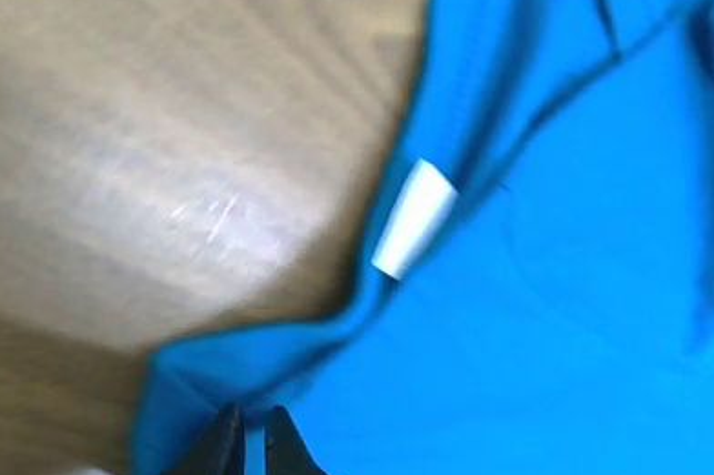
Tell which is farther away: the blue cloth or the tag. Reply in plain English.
Comparing the blue cloth with the tag, the object at greater depth is the blue cloth.
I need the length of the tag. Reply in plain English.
From one end to the other, the tag is roughly 2.6 cm.
